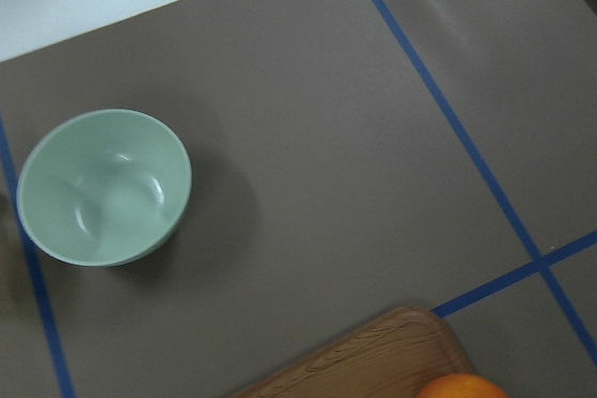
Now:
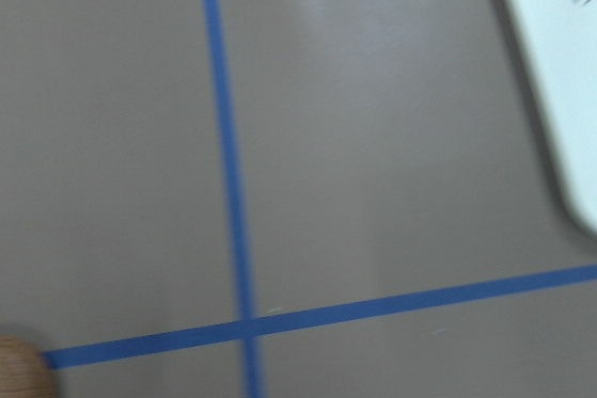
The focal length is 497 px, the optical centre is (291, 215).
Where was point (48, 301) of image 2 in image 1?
[420, 280]
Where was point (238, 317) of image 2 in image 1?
[532, 258]
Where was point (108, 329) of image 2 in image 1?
[462, 286]
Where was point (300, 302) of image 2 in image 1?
[565, 239]
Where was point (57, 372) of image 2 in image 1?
[445, 319]
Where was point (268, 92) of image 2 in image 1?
[486, 117]
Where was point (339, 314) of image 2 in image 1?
[592, 239]
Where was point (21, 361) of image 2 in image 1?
[428, 316]
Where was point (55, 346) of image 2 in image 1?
[437, 304]
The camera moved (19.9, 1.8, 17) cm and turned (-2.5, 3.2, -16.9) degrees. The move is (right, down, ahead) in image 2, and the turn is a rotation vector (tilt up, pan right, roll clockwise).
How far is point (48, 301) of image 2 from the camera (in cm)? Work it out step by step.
In image 1: (420, 280)
Lens distortion: small
With the camera's turn undone = (420, 280) rotated by (2.5, -3.2, 16.9) degrees = (370, 288)
Disparity in x = 370 − 48 = 322 px
Pixels from centre = 370 − 291 = 79 px
Depth = (focal length × move right − pixels from centre × move ahead) / disparity = (497 × 19.9 − 79 × 17) / 322 = (9890.3 − 1343) / 322 = 8547.3 / 322 = 26.5 cm
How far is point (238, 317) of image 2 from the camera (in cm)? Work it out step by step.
In image 1: (532, 258)
Lens distortion: small
With the camera's turn undone = (532, 258) rotated by (2.5, -3.2, 16.9) degrees = (479, 298)
Disparity in x = 479 − 238 = 241 px
Pixels from centre = 479 − 291 = 188 px
Depth = (focal length × move right − pixels from centre × move ahead) / disparity = (497 × 19.9 − 188 × 17) / 241 = (9890.3 − 3196) / 241 = 6694.3 / 241 = 27.8 cm
